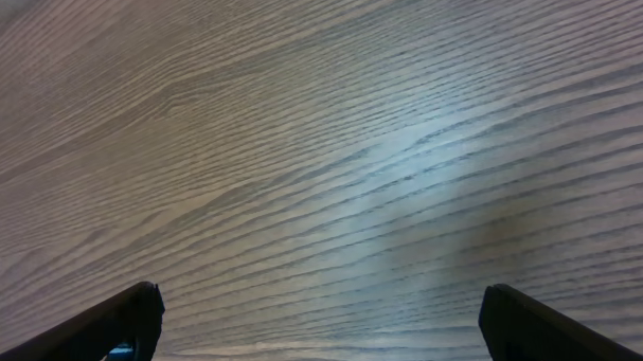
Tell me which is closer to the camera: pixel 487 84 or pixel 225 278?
pixel 487 84

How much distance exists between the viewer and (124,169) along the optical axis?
1.022 feet

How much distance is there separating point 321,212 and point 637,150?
0.598 ft

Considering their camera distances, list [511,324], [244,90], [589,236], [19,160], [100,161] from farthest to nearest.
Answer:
1. [19,160]
2. [100,161]
3. [244,90]
4. [589,236]
5. [511,324]

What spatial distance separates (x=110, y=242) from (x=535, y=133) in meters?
0.353

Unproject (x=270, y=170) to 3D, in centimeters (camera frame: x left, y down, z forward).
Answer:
(3.8, -0.7, 25.7)

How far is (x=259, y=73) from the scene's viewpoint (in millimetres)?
260

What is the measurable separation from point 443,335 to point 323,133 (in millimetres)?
152

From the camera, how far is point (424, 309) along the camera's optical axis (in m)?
0.219

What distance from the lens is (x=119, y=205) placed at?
31.4cm

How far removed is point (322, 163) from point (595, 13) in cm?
17.9

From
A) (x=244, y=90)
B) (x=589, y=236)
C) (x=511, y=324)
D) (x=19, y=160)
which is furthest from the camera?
(x=19, y=160)

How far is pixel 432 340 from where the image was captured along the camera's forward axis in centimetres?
21.7

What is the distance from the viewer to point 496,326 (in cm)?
8.9

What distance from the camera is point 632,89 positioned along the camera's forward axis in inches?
7.07

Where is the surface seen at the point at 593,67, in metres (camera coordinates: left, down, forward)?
(-0.149, -0.062, 0.186)

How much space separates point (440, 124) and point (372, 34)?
3.00 inches

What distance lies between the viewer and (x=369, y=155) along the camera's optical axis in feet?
0.757

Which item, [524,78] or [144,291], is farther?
[524,78]

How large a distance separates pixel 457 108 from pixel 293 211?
130 mm

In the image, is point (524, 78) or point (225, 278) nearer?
point (524, 78)

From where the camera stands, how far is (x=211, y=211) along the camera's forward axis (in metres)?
0.277

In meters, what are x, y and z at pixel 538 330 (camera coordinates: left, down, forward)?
(-0.046, 0.032, 0.072)
